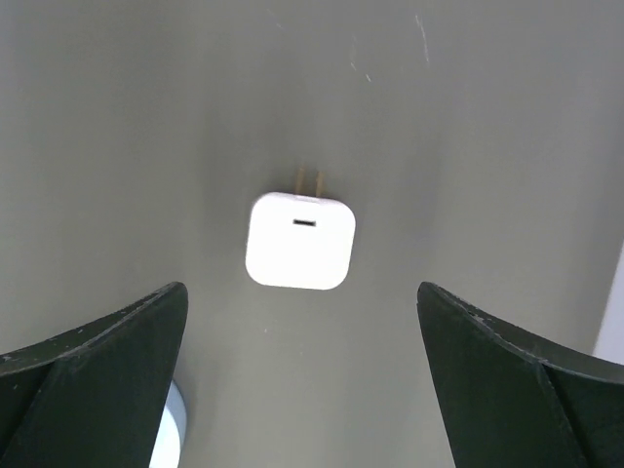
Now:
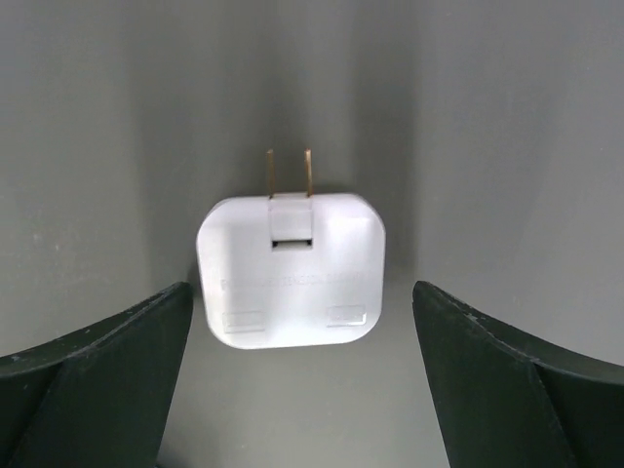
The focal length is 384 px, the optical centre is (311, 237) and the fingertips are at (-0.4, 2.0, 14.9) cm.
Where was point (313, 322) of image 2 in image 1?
[309, 274]
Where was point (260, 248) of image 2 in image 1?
[287, 223]
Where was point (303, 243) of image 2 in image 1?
[310, 224]
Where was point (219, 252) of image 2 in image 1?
[263, 222]
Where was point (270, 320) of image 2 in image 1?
[284, 269]
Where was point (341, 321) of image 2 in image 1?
[325, 276]
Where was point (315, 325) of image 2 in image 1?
[309, 275]
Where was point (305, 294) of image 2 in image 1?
[307, 256]
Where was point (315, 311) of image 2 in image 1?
[310, 267]
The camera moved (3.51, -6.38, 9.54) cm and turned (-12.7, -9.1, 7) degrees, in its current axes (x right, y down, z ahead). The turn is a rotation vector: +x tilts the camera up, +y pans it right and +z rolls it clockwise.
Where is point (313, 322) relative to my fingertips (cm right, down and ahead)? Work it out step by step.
In image 1: (309, 274)
Lens distortion: small
Without the rotation = (309, 274) rotated by (12.7, 9.1, -7) degrees = (370, 185)
Disparity in y = 185 - 322 = -137 px
Pixels from centre = 185 - 237 = -52 px
Depth = (focal length * move down - pixels from centre * move ahead) / disparity = (384 * (-6.38) - (-52) * 9.54) / (-137) = (-2449.92 - (-496.08)) / (-137) = -1953.84 / (-137) = 14.3 cm
Right of the camera = (x - centre x) * depth / focal length = (313 - 311) * 14.3 / 384 = 0.1 cm
Down from the camera = (y - centre y) * depth / focal length = (322 - 237) * 14.3 / 384 = 3.2 cm
Offset = (right, down, depth) - fingertips = (0.1, 3.2, 14.3) - (-0.4, 2.0, 14.9) = (0.5, 1.2, -0.6) cm
Is that point where the fingertips would close? yes
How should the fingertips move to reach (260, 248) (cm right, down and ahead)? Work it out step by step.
In image 1: (287, 223)
Lens distortion: small
Without the rotation = (287, 223) rotated by (12.7, 9.1, -7) degrees = (342, 135)
Disparity in y = 135 - 248 = -113 px
Pixels from centre = 135 - 237 = -102 px
Depth = (focal length * move down - pixels from centre * move ahead) / disparity = (384 * (-6.38) - (-102) * 9.54) / (-113) = (-2449.92 - (-973.08)) / (-113) = -1476.84 / (-113) = 13.1 cm
Right of the camera = (x - centre x) * depth / focal length = (260 - 311) * 13.1 / 384 = -1.7 cm
Down from the camera = (y - centre y) * depth / focal length = (248 - 237) * 13.1 / 384 = 0.4 cm
Offset = (right, down, depth) - fingertips = (-1.7, 0.4, 13.1) - (-0.4, 2.0, 14.9) = (-1.3, -1.6, -1.8) cm
Is that point where the fingertips would close? no
